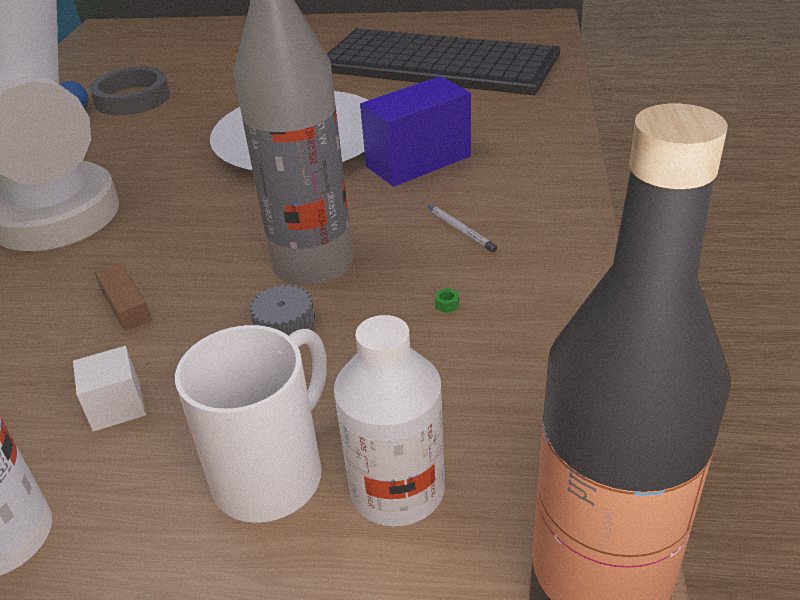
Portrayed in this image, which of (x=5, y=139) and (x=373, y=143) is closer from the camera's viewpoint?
(x=5, y=139)

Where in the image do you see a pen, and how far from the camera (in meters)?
(464, 229), 0.752 meters

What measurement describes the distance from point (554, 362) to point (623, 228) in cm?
7.2

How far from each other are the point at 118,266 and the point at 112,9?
75.5cm

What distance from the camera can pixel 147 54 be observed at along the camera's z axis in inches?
45.89

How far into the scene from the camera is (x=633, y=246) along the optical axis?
293 millimetres

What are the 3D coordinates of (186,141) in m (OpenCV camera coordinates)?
(-0.252, -0.187, 0.942)

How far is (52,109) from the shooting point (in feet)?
2.357

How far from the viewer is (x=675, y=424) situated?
31.3 cm

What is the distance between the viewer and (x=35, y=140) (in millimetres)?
721

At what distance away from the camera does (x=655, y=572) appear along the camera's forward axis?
379 mm

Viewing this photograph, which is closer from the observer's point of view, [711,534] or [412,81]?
[412,81]

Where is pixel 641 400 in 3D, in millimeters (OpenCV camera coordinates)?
(94, 39, 311)

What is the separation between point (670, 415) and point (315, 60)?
40.5 cm

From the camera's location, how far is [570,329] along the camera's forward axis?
13.26 inches

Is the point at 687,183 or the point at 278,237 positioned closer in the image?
the point at 687,183

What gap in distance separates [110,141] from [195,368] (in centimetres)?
55.3

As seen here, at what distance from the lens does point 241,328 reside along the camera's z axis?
0.509 m
